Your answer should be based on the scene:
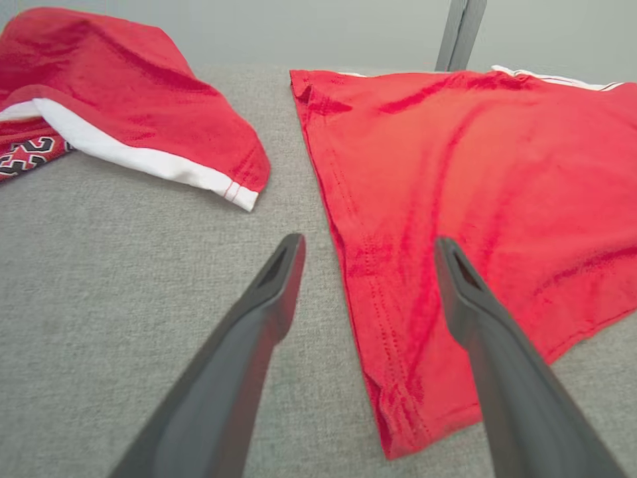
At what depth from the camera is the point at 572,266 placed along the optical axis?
16.2 cm

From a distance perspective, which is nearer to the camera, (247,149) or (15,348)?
(15,348)

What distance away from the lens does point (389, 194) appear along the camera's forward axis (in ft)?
0.66

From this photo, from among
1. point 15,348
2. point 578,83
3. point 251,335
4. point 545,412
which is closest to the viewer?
point 545,412

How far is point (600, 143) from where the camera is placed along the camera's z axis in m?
0.25

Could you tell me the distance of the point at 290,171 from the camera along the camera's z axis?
0.718 feet

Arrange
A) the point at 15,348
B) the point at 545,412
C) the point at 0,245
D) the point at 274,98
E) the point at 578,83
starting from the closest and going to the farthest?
the point at 545,412 → the point at 15,348 → the point at 0,245 → the point at 274,98 → the point at 578,83

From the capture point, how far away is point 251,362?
7.1 cm

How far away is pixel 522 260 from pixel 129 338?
7.73 inches

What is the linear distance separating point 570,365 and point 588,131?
0.772ft

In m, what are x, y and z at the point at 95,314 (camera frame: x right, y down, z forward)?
(-0.101, 0.034, 0.158)

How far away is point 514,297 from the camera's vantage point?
0.15 meters

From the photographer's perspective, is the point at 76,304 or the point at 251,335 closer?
the point at 251,335

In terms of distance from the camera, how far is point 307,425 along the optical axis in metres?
0.13

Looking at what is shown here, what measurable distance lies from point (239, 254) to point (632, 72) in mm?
1001

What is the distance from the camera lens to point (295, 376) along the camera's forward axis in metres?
0.14

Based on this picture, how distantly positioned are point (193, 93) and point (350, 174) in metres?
0.12

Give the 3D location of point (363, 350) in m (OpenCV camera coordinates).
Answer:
(0.020, 0.049, 0.145)

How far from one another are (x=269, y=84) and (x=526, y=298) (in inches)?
11.17

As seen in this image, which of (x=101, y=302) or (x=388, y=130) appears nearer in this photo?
(x=101, y=302)

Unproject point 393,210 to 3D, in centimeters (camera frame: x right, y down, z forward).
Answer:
(4.5, -1.8, 19.4)

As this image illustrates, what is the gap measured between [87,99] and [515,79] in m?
0.39

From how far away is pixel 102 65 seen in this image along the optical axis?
23.3cm
